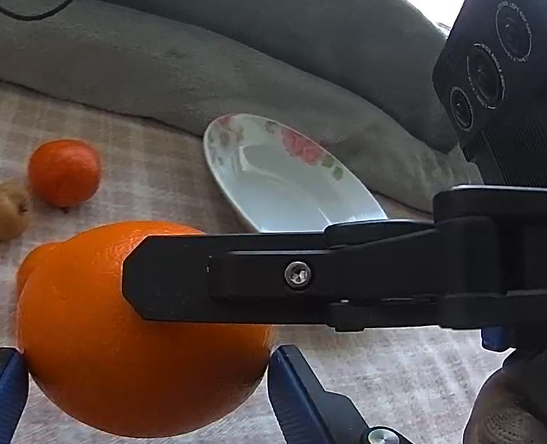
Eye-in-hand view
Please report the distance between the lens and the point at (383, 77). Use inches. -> 18.0 inches
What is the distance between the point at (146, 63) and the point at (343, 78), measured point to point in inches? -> 8.6 inches
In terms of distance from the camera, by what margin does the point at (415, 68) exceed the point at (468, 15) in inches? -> 13.0 inches
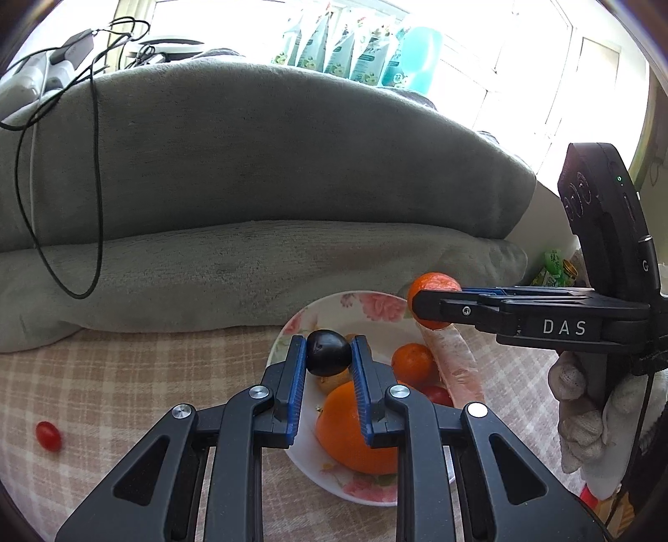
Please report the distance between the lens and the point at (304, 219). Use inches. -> 8.7 inches
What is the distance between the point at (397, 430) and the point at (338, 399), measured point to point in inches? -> 2.9 inches
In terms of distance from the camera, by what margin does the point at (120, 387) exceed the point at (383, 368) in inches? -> 1.6 inches
